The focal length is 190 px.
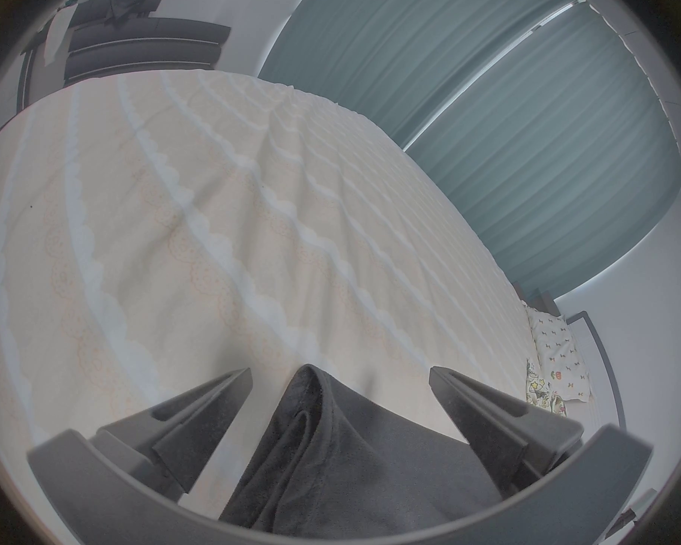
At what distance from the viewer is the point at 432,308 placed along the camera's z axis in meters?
0.24

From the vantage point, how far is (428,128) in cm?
108.2

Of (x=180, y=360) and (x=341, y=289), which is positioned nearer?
(x=180, y=360)

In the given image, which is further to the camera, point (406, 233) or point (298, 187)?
point (406, 233)

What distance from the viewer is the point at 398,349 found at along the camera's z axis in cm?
16.6

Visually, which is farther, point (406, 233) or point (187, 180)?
point (406, 233)

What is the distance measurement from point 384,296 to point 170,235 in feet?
0.61

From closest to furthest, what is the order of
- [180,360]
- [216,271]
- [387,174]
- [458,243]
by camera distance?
[180,360] → [216,271] → [387,174] → [458,243]

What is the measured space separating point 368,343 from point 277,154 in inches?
9.22

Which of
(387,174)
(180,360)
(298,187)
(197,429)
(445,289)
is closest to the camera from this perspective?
(197,429)

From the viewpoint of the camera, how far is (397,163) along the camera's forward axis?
63.2 cm

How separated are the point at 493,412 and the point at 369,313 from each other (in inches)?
4.99

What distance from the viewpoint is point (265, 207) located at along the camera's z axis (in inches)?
6.23

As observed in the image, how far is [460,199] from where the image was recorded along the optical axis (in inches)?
48.80

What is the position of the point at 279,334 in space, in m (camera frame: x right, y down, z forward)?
(-0.038, 0.038, 0.114)

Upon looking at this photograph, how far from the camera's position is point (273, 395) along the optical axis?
93 millimetres

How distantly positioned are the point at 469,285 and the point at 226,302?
0.47 m

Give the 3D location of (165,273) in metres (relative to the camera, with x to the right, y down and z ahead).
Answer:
(-0.101, 0.000, 0.089)

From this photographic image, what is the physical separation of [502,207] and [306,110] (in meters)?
1.45

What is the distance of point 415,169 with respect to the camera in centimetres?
82.0

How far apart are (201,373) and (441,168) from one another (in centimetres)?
157.9

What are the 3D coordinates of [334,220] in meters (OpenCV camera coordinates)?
(-0.006, -0.055, 0.203)

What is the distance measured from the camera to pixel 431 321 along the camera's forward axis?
8.74 inches
